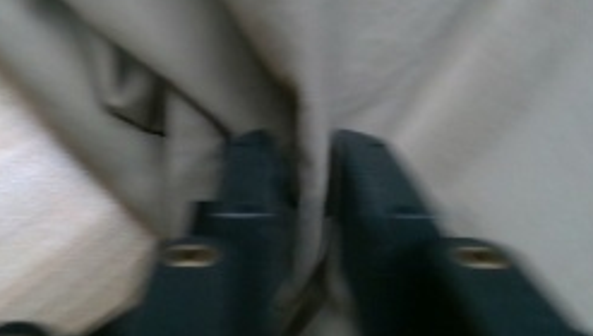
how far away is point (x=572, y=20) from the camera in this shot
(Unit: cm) About 17.5 cm
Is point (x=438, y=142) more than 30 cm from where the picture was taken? Nope
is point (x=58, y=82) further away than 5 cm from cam Yep
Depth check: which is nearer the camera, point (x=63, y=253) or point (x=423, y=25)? Point (x=63, y=253)
